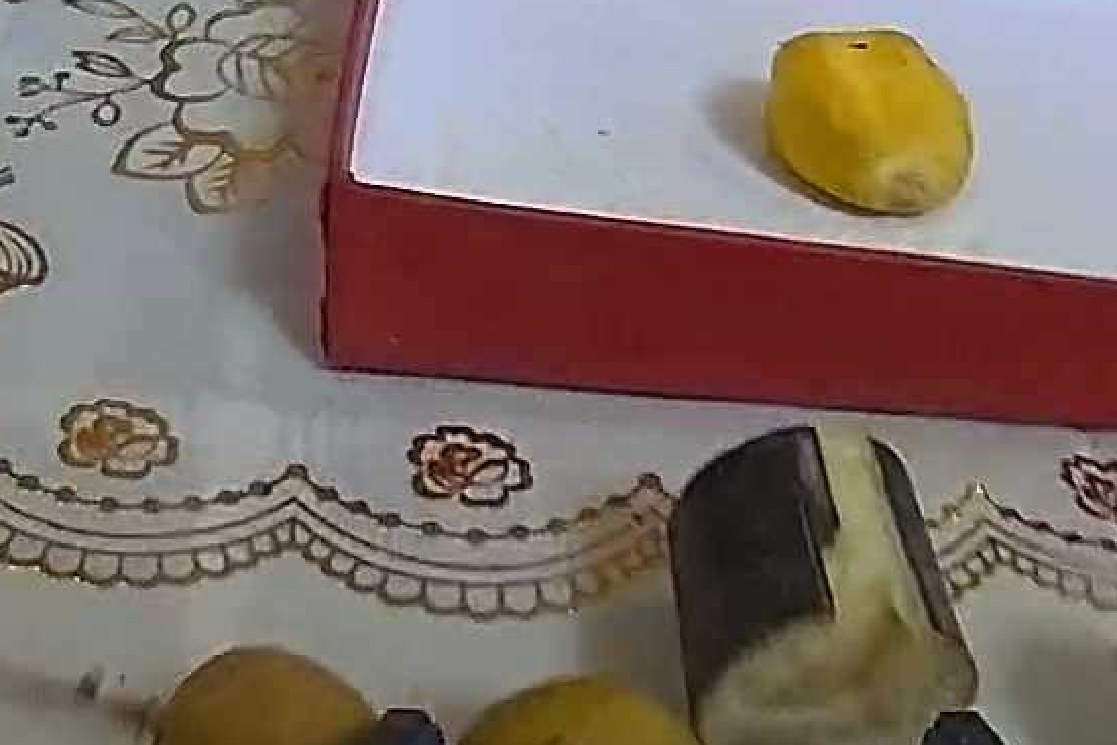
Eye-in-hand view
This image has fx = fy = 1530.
Q1. Which direction, right or left, in the image should the yellow fruit at pixel x=859, y=115 be carried to place it onto the round yellowish fruit at pixel x=249, y=731?
A1. Left.

Q2. If the photo were cut along a vertical line running between the yellow fruit at pixel x=859, y=115 and the round yellowish fruit at pixel x=249, y=731, which piece would hold the round yellowish fruit at pixel x=249, y=731, the left or right one?
A2. Left.

Q3. Rotate this image 180 degrees: would the round yellowish fruit at pixel x=249, y=731 then appear higher than the yellow fruit at pixel x=859, y=115?
A3. Yes.

